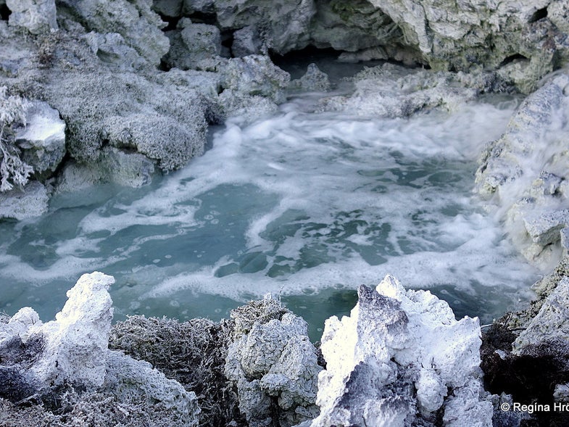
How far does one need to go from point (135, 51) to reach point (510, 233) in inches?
150

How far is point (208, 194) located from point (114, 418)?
11.3ft

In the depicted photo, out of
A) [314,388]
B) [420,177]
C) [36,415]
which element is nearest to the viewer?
[36,415]

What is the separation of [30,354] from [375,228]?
3.21m

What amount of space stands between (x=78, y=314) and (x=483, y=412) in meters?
1.37

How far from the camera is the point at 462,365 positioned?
214cm

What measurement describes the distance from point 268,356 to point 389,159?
12.3ft

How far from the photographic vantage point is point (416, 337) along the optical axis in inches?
86.1

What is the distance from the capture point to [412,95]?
6.87 meters

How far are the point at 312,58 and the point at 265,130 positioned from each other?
74.7 inches

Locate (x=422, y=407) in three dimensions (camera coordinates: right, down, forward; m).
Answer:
(0.42, 0.59, 2.09)

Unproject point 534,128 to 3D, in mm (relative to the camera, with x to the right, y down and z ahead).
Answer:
(1979, -671, 5417)

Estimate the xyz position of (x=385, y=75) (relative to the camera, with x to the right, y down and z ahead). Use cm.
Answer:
(111, -151, 750)

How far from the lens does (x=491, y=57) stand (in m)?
6.77

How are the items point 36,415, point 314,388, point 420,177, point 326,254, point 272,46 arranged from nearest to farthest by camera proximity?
1. point 36,415
2. point 314,388
3. point 326,254
4. point 420,177
5. point 272,46

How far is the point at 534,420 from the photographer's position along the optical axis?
2352mm

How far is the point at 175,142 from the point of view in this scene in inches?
227

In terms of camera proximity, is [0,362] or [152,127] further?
[152,127]

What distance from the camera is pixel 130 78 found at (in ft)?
20.0

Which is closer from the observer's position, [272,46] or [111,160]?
[111,160]

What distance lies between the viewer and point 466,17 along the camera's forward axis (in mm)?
6388

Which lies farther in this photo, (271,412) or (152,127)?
(152,127)

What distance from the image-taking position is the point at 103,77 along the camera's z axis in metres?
5.86
